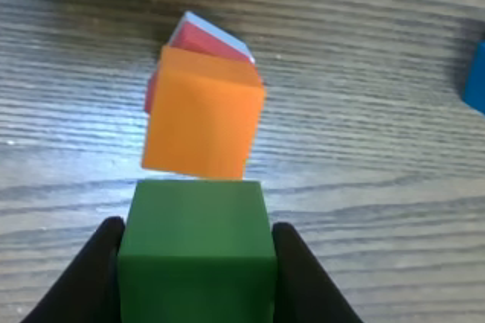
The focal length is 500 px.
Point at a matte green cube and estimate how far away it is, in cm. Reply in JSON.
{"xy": [199, 249], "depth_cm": 8.4}
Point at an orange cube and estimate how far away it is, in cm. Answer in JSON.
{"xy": [209, 101], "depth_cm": 12.2}
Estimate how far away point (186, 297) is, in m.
0.084
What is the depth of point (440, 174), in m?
0.214
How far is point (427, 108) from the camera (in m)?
0.205
